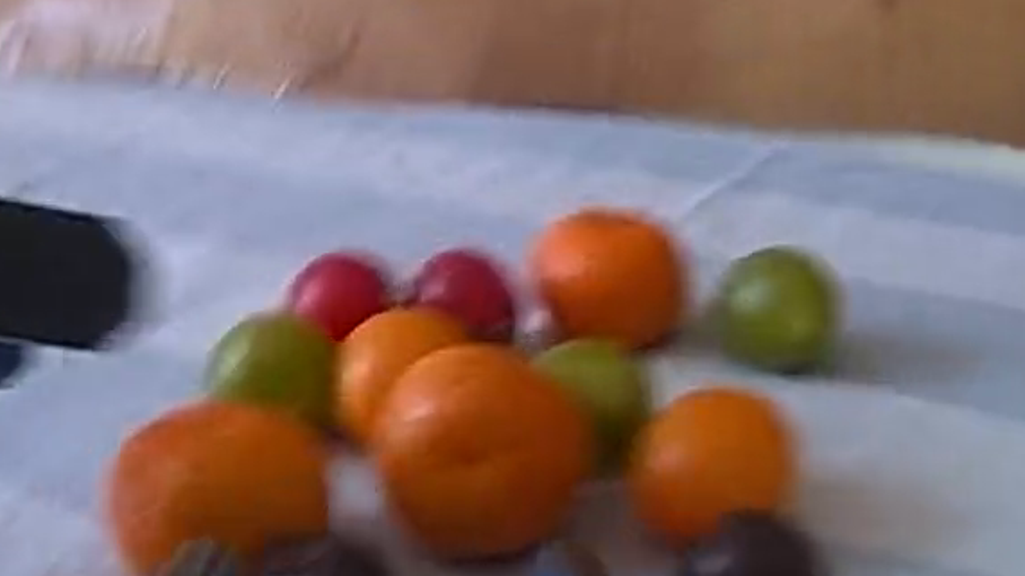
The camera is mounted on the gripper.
- the tangerine at (481, 445) grasp width: 4 cm
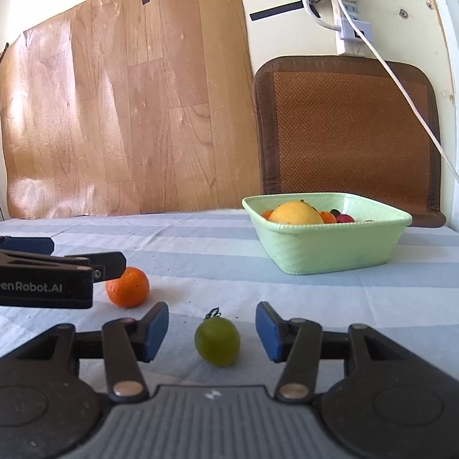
- the small green round fruit at (216, 337) grasp width: 3 cm
